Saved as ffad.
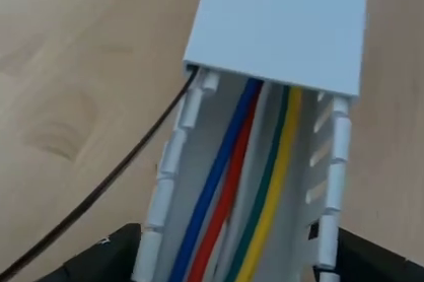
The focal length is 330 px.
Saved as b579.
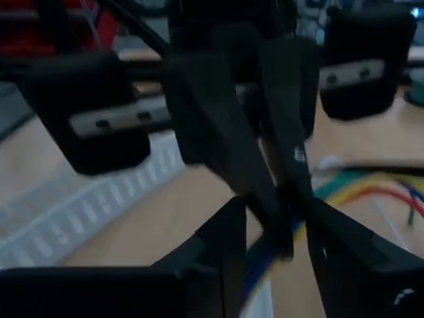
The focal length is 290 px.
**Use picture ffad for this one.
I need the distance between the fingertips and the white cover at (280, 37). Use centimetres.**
6.6 centimeters.

